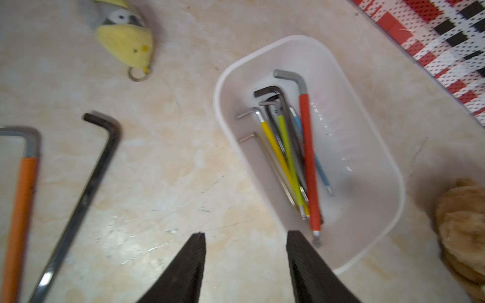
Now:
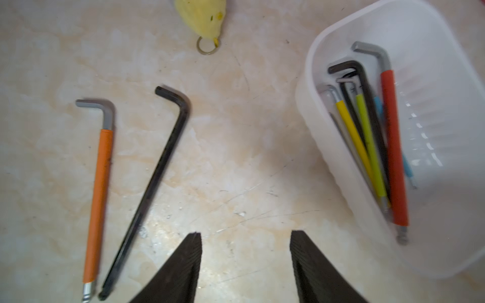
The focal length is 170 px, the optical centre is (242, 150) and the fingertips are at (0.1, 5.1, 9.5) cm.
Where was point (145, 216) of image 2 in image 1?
[72, 241]
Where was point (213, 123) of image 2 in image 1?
[145, 146]
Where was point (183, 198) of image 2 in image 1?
[112, 220]
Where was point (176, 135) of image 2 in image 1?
[105, 159]
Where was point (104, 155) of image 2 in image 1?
[26, 183]
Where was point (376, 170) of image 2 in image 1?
[295, 181]
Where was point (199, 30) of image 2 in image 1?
[125, 60]
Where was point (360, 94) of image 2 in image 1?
[281, 115]
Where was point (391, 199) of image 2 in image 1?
[310, 206]
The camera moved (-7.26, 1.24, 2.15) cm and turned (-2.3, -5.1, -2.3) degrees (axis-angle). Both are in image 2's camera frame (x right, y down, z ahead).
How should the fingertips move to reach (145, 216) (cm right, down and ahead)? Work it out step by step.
Same point in image 1: (72, 241)
Lens distortion: small
With the camera's turn undone = (72, 241) rotated by (2.3, 5.1, 2.3) degrees = (100, 220)
Disparity in x = 100 - 145 = -45 px
Pixels from centre = 100 - 242 = -142 px
Depth = (focal length · move right - pixels from centre · move ahead) / disparity = (170 · (-7.26) - (-142) · 2.15) / (-45) = (-1234.2 - (-305.3)) / (-45) = -928.9 / (-45) = 20.6 cm
Right of the camera ≈ -11.8 cm
Down from the camera ≈ 7.5 cm
Offset = (right, down, depth) - fingertips = (-11.8, 7.5, 20.6) - (0.1, 5.1, 9.5) = (-11.9, 2.4, 11.1) cm
Between the fingers? no
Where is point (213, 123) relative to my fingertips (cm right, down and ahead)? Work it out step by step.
Same point in image 1: (145, 146)
Lens distortion: small
With the camera's turn undone = (145, 146) rotated by (2.3, 5.1, 2.3) degrees = (164, 136)
Disparity in x = 164 - 213 = -49 px
Pixels from centre = 164 - 242 = -78 px
Depth = (focal length · move right - pixels from centre · move ahead) / disparity = (170 · (-7.26) - (-78) · 2.15) / (-49) = (-1234.2 - (-167.7)) / (-49) = -1066.5 / (-49) = 21.8 cm
Right of the camera ≈ -3.7 cm
Down from the camera ≈ -3.1 cm
Offset = (right, down, depth) - fingertips = (-3.7, -3.1, 21.8) - (0.1, 5.1, 9.5) = (-3.8, -8.2, 12.3) cm
Between the fingers? no
